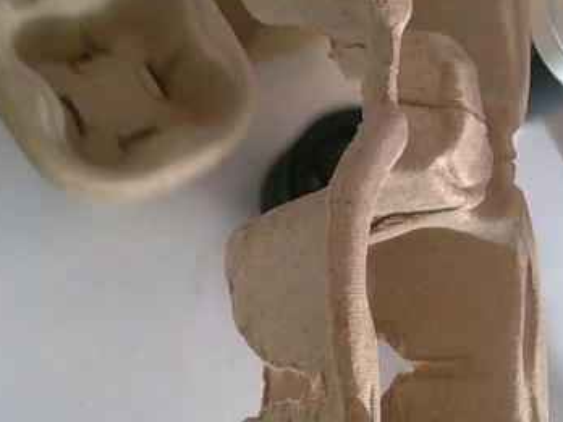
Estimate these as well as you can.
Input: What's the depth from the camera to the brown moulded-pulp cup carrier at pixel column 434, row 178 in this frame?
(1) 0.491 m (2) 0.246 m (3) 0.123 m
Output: 3
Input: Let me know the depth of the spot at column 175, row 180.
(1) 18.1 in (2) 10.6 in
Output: 2
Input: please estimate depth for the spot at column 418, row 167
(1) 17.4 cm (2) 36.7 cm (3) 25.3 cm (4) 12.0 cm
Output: 4
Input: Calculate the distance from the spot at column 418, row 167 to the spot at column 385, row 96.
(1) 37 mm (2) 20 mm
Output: 2
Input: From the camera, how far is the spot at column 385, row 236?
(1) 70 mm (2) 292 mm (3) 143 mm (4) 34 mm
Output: 3
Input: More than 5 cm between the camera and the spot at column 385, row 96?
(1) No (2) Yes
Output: 2
